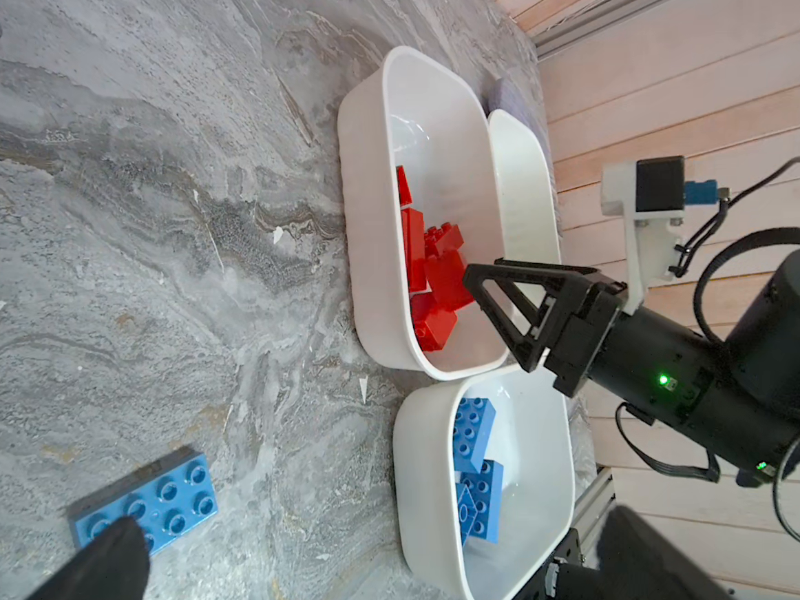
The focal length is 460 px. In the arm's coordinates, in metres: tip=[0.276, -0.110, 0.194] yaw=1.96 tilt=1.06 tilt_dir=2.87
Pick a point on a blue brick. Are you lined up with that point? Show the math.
Blue brick: pixel (171, 501)
Where the gripper would land if lowered vertically: (71, 478)
Gap right in the picture ~ 0.043 m
Gap up in the picture ~ -0.013 m
Picture right, in the arm's axes = (cos(yaw), sin(yaw)) = (cos(1.96), sin(1.96)) = (-0.379, 0.925)
Picture up, in the arm's axes = (-sin(yaw), cos(yaw)) = (-0.925, -0.379)
Move = gap right * picture right + gap up * picture up = 0.043 * (-0.379, 0.925) + (-0.013) * (-0.925, -0.379) = (-0.004, 0.045) m
New position = tip + move = (0.276, -0.110) + (-0.004, 0.045) = (0.272, -0.065) m
Distance to move = sqrt((-0.004)**2 + 0.045**2) = 0.045 m
Lined up (within 0.02 m)? 0.045 >= 0.02, so no
